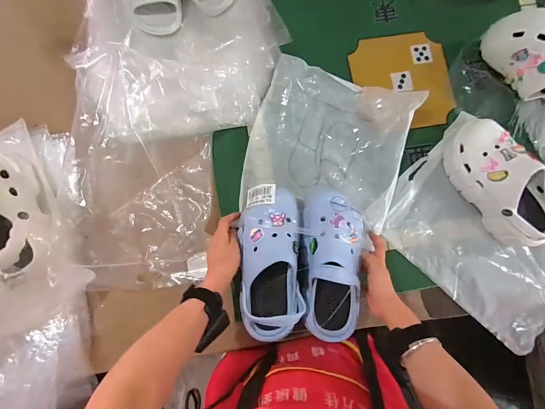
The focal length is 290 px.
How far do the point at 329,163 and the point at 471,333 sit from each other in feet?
2.910

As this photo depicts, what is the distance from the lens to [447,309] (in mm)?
578

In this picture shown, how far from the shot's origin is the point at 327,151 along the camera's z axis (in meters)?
0.580

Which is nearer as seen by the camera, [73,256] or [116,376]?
[116,376]

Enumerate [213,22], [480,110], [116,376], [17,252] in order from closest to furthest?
[116,376] → [17,252] → [213,22] → [480,110]

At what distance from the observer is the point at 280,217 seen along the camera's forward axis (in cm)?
48.0

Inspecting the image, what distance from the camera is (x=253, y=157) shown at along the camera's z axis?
57.1 cm

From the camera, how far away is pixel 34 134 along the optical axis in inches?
22.58

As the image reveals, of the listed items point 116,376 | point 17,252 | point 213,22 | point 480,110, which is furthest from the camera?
point 480,110

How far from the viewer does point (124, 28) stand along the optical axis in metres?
0.570

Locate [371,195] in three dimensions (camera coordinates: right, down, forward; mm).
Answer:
(201, -19, 580)

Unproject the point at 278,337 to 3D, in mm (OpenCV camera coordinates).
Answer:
(11, 228, 489)

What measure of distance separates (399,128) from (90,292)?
26.93 inches

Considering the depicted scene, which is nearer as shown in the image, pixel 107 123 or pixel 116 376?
pixel 116 376

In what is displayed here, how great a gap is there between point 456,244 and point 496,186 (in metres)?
0.133

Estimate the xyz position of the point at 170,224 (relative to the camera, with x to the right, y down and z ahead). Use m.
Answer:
(-0.206, 0.041, 0.579)

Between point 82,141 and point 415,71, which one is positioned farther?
point 415,71

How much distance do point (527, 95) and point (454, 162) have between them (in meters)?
0.241

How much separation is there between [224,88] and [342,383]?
52.8 cm

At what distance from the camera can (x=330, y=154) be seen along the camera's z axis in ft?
1.901

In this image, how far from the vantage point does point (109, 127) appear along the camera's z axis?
1.706 feet

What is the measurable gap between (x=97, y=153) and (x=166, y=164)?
0.119 meters

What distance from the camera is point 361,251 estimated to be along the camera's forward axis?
0.501m
